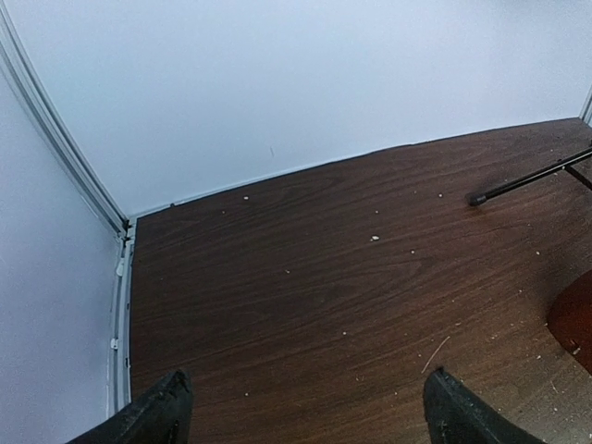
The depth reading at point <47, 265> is 29.6 centimeters.
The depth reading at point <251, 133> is 46.5 centimeters.
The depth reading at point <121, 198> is 47.9 centimeters.
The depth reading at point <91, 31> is 27.7 centimeters.
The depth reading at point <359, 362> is 31.7 centimeters.
